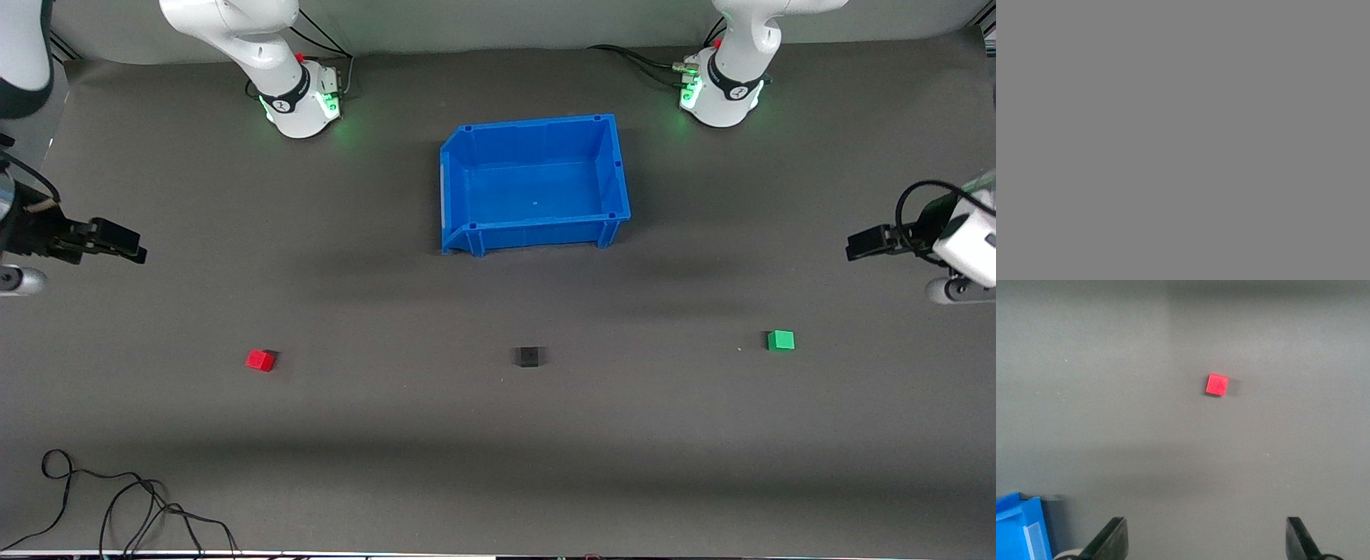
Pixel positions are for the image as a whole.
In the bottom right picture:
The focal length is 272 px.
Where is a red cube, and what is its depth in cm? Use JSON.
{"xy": [1217, 384], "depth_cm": 53.3}
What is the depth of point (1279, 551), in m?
0.626
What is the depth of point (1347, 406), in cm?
55.5
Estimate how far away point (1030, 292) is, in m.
0.511
